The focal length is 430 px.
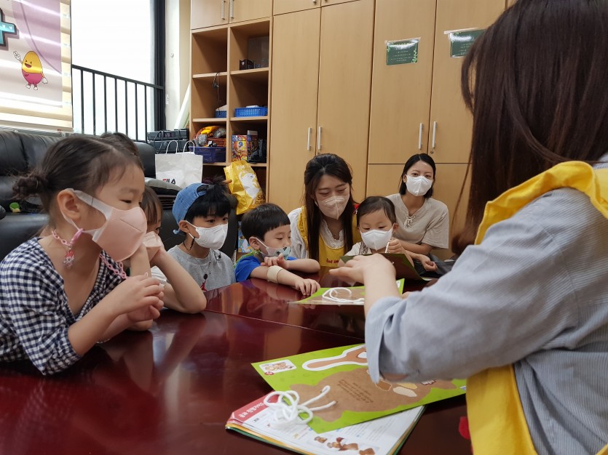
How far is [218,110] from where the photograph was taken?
156 inches

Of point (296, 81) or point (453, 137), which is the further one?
point (296, 81)

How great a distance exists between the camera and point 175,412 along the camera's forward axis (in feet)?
1.79

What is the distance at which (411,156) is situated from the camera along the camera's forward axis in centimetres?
278

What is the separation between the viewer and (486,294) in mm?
425

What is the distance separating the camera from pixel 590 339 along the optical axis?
0.42 meters

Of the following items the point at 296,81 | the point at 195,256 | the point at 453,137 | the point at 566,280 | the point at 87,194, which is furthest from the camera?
the point at 296,81

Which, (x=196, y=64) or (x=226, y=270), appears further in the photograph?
(x=196, y=64)

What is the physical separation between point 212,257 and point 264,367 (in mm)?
1037

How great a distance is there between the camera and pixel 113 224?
0.83m

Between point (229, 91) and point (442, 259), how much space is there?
2.24 meters

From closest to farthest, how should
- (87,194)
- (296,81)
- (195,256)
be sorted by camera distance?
(87,194), (195,256), (296,81)

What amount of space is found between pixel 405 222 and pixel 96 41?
3.28m

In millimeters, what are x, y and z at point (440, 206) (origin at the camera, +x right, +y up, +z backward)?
(814, 124, -2600)

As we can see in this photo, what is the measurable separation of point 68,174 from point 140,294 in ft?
0.92

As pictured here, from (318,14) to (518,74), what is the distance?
308cm

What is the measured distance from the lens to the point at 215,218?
5.03 feet

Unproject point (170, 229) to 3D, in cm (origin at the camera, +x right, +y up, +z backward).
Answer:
(-95, -1, -309)

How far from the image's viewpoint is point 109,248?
0.86 metres

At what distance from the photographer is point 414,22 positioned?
290 centimetres

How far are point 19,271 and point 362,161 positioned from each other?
2675 millimetres

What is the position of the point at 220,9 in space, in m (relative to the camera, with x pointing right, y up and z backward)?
(-0.70, 1.84, -3.66)

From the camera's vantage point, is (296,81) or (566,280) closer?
(566,280)
